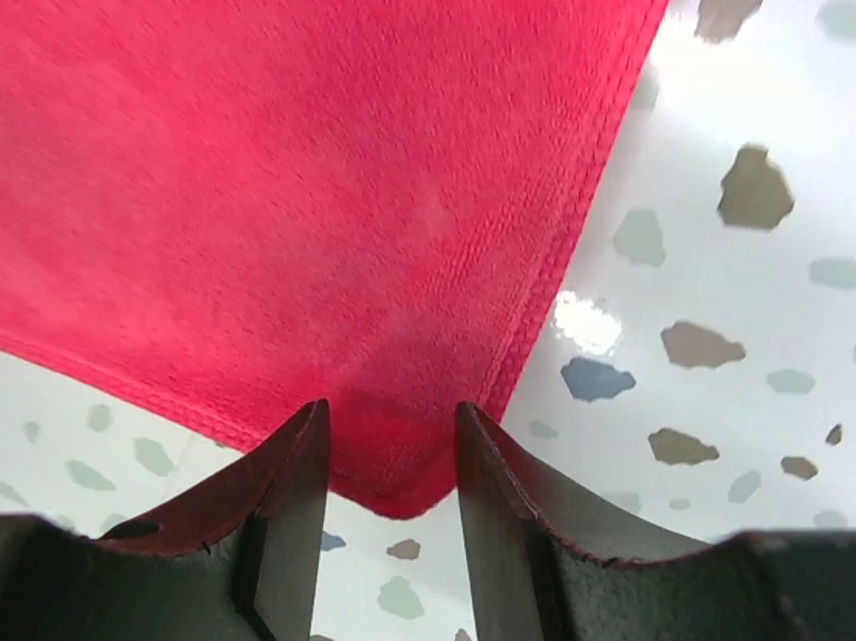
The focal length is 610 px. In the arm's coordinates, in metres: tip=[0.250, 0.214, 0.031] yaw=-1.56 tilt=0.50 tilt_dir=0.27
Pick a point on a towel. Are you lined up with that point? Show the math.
Towel: at (234, 194)
Going straight down, the gripper lands at: (397, 392)
Offset right in the image ≈ -0.038 m
Offset up in the image ≈ 0.051 m
Image right, in the arm's axes = (cos(yaw), sin(yaw)) = (cos(-1.56), sin(-1.56)) = (0.011, -1.000)
Image up, in the arm's axes = (-sin(yaw), cos(yaw)) = (1.000, 0.011)
Move = offset right × image right + offset up × image up = -0.038 × (0.011, -1.000) + 0.051 × (1.000, 0.011) = (0.051, 0.039) m
Target = tip + move = (0.250, 0.214) + (0.051, 0.039) = (0.301, 0.253) m
Length of the move = √(0.051² + 0.039²) = 0.064 m
Lined up (within 0.02 m)? 0.064 ≥ 0.02, so no
